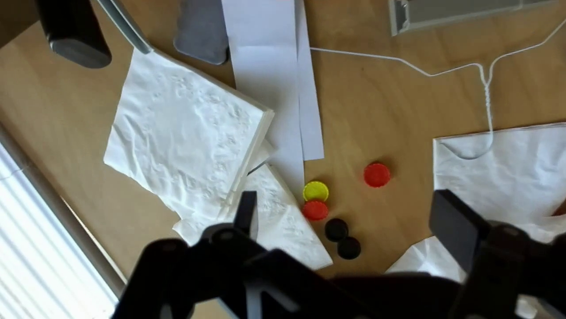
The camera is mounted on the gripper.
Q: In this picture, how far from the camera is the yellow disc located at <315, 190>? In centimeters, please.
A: Its depth is about 40.5 cm.
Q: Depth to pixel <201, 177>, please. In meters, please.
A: Depth: 0.389 m.
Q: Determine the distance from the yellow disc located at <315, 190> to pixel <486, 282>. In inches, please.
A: I get 12.7 in.
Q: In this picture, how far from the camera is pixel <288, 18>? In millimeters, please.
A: Roughly 333 mm.
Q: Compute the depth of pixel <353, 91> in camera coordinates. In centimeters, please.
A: Looks like 36.4 cm.
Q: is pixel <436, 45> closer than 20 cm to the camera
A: no
